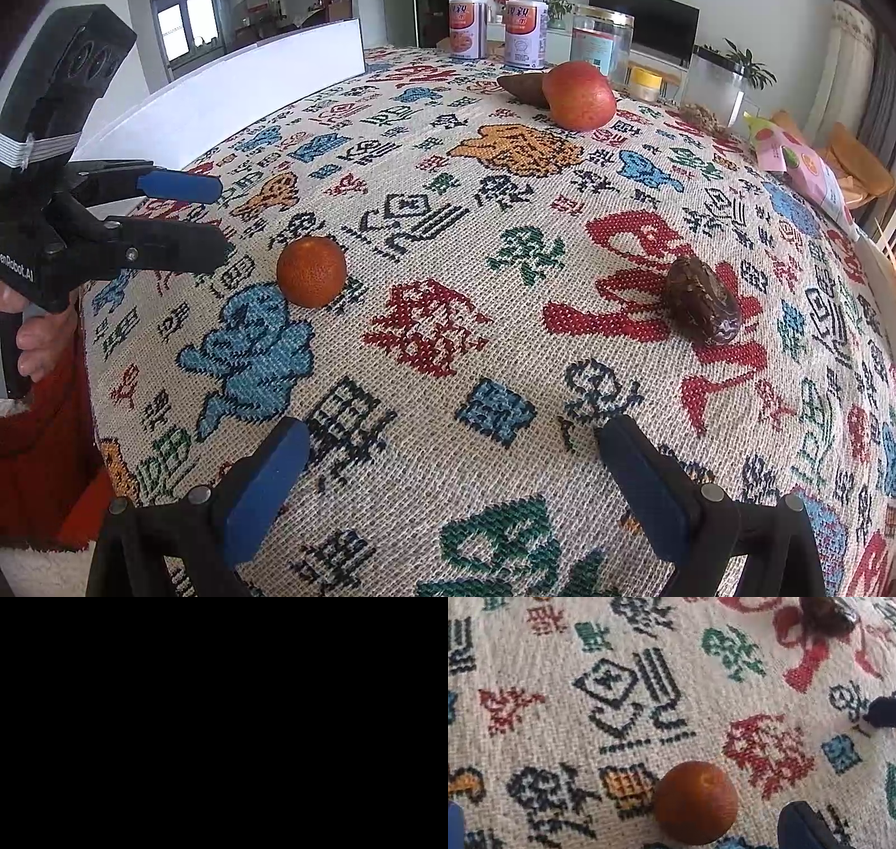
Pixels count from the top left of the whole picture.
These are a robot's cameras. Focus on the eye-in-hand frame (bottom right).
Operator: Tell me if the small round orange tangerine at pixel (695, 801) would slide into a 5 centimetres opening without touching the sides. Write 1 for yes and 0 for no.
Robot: 1
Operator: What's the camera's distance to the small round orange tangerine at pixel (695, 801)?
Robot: 13.1 centimetres
